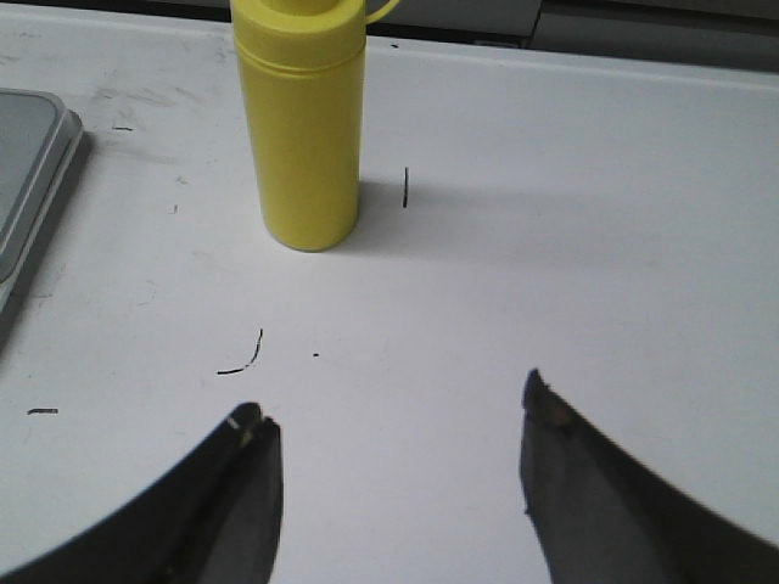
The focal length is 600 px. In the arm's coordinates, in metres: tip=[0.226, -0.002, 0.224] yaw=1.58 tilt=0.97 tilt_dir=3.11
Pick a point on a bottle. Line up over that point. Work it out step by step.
Bottle: at (301, 48)
Spot straight below the gripper: below the picture
Gap right in the picture: about -0.036 m
Gap up in the picture: about 0.193 m
Picture right, in the arm's axes = (cos(yaw), sin(yaw)) = (cos(1.58), sin(1.58)) = (-0.009, 1.000)
Picture up, in the arm's axes = (-sin(yaw), cos(yaw)) = (-1.000, -0.009)
Move = gap right * picture right + gap up * picture up = -0.036 * (-0.009, 1.000) + 0.193 * (-1.000, -0.009) = (-0.193, -0.038) m
New position = tip + move = (0.226, -0.002) + (-0.193, -0.038) = (0.033, -0.040) m
Length of the move = sqrt((-0.193)^2 + (-0.038)^2) = 0.197 m
Lined up already (within 0.02 m)? 0.197 >= 0.02, so no
